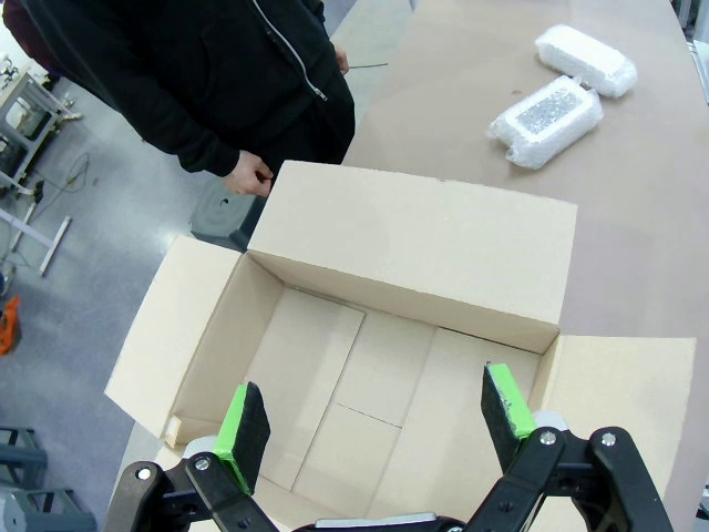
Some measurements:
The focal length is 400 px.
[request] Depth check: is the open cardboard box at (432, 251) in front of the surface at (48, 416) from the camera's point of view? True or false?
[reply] true
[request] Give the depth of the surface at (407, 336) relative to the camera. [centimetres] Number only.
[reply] 46.3
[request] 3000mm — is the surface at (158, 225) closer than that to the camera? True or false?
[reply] true
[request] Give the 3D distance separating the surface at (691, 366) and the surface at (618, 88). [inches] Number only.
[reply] 18.1
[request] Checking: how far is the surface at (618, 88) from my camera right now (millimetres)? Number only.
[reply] 470
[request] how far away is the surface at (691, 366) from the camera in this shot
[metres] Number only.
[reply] 0.213
